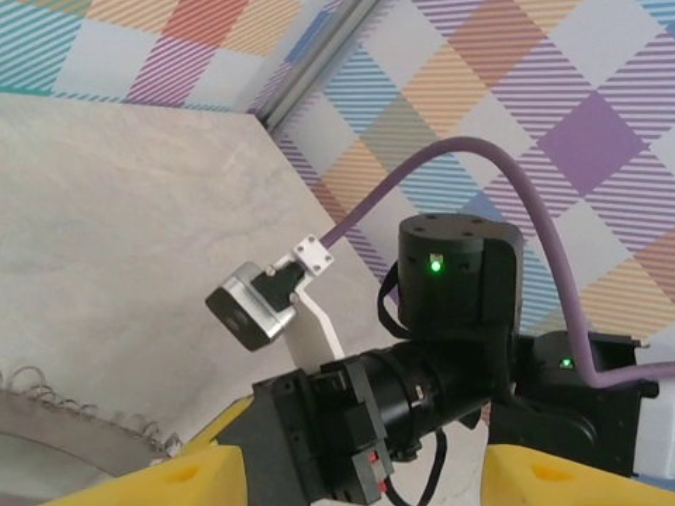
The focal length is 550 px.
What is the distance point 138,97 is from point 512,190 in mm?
465

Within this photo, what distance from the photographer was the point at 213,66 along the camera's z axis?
0.686 metres

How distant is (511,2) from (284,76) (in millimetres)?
321

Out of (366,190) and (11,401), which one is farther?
(366,190)

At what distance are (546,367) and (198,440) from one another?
184 mm

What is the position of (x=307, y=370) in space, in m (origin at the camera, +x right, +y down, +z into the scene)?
(-0.017, 0.066, 0.310)

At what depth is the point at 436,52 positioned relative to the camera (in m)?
0.717

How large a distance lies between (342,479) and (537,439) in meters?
0.105

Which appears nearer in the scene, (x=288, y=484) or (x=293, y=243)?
(x=288, y=484)

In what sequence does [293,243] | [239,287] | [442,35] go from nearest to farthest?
[239,287], [293,243], [442,35]

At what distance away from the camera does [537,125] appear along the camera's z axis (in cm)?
66.5

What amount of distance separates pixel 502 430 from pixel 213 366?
0.255 m

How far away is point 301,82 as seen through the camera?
0.799 meters

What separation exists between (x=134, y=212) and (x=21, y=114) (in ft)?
0.422

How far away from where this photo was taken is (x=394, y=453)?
0.985 feet

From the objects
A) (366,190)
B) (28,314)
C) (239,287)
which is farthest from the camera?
(366,190)

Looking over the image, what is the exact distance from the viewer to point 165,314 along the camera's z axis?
1.515 ft

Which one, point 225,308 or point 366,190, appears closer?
point 225,308

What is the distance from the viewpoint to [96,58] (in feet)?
1.849

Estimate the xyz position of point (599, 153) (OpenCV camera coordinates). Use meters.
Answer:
(0.306, -0.116, 0.633)

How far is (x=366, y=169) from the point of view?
2.614 ft

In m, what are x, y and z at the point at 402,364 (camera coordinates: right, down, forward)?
(0.037, 0.063, 0.310)

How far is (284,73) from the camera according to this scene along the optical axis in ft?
2.611
